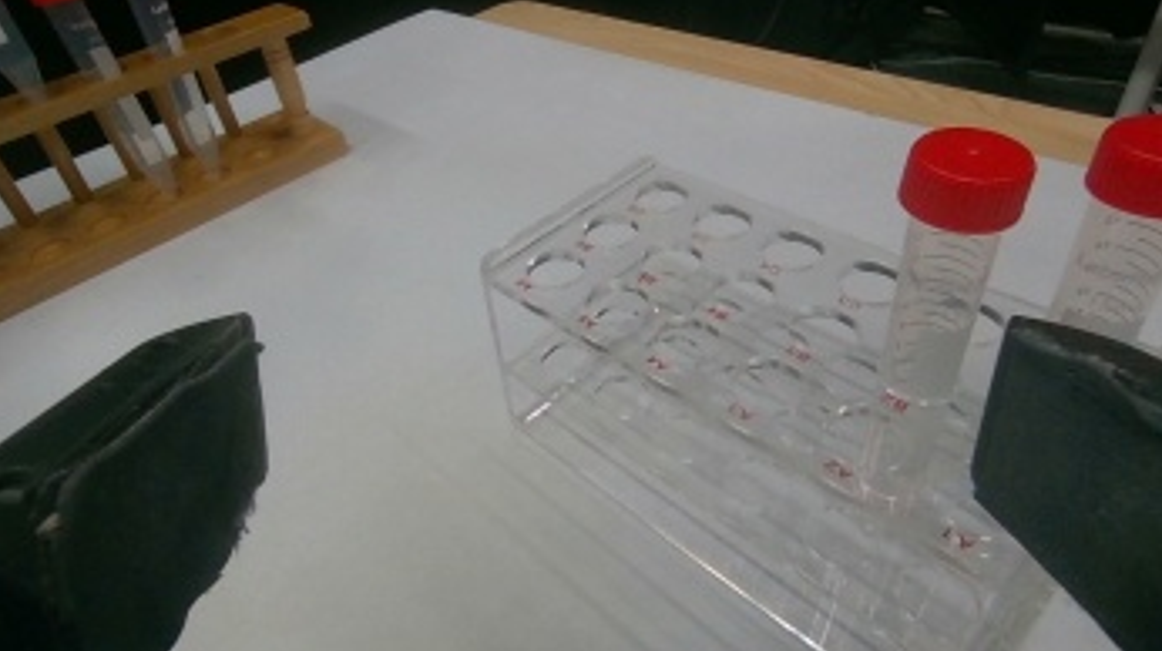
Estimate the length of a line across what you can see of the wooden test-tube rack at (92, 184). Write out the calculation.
Physical span: about 8.9 cm
Edges: (56, 83), (120, 260)
Span in pixels = sqrt((120 - 56)^2 + (260 - 83)^2) = 188 px
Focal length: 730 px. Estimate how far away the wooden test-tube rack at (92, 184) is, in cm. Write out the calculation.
Distance from the camera = focal length * physical span / span in pixels = 730 * 8.9 / 188 = 34.6 cm
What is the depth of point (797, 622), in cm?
19.6
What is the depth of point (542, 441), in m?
0.255
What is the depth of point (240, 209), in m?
0.407
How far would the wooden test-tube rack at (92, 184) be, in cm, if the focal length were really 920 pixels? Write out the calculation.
Distance from the camera = focal length * physical span / span in pixels = 920 * 8.9 / 188 = 43.6 cm
